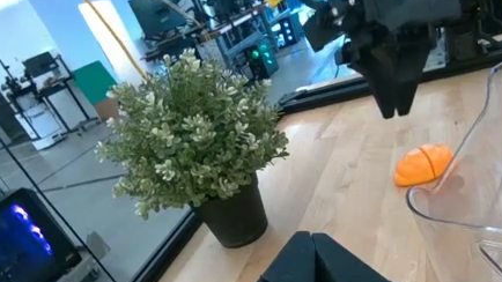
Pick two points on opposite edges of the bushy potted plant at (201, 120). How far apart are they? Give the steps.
Real size ≈ 14.1 cm
Endpoints: (171, 207), (220, 69)
Size in the image = √((220 - 171)² + (207 - 69)²) = 146 px
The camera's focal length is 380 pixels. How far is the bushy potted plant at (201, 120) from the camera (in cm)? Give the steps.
Distance from the camera = focal length × real size / size in the image = 380 × 14.1 / 146 = 36.7 cm
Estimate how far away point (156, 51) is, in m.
4.528
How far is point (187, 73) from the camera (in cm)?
35.5
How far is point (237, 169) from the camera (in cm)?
35.6
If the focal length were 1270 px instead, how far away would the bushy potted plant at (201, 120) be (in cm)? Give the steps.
Distance from the camera = focal length × real size / size in the image = 1270 × 14.1 / 146 = 122.7 cm
